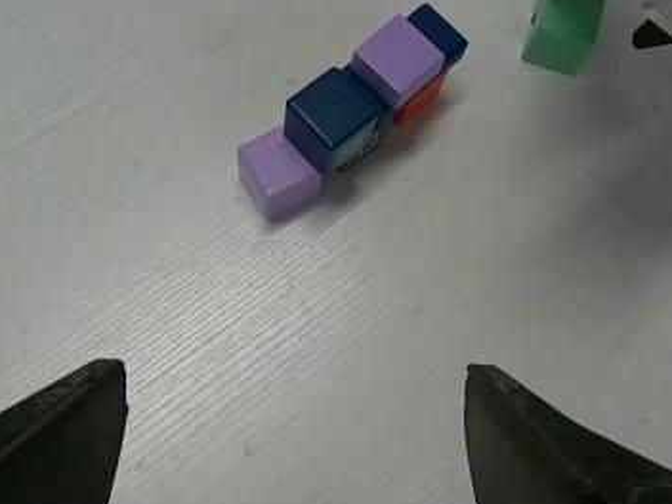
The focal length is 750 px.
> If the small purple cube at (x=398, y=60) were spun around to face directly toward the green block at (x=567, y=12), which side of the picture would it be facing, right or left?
right
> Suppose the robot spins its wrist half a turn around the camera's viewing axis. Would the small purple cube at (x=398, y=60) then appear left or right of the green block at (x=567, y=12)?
right
